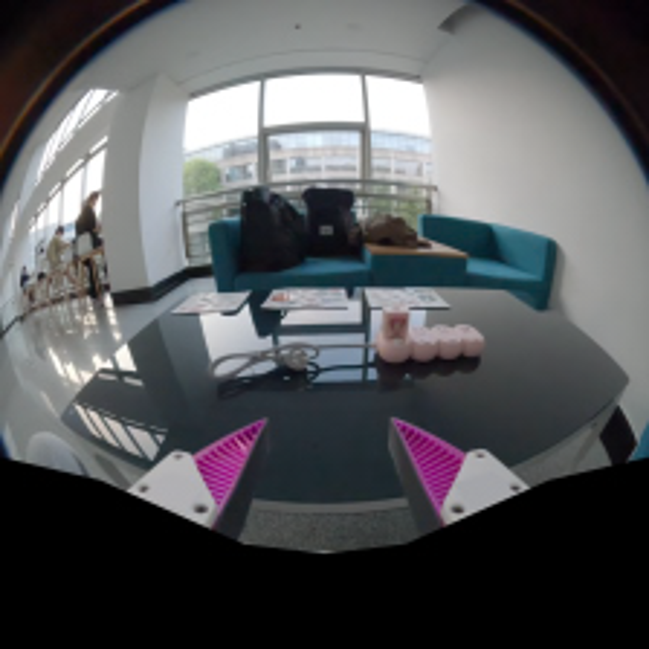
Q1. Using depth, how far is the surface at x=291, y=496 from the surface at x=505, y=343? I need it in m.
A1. They're about 0.464 metres apart.

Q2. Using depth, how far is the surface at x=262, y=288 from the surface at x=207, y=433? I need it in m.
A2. They're about 0.860 metres apart.

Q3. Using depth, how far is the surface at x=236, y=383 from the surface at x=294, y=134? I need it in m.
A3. They're about 3.276 metres apart.

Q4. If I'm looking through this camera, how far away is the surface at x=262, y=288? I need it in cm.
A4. Depth: 105.8 centimetres.

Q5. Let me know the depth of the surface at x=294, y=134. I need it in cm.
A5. Looks like 250.1 centimetres.

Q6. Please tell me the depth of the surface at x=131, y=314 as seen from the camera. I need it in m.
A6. Around 2.007 metres.

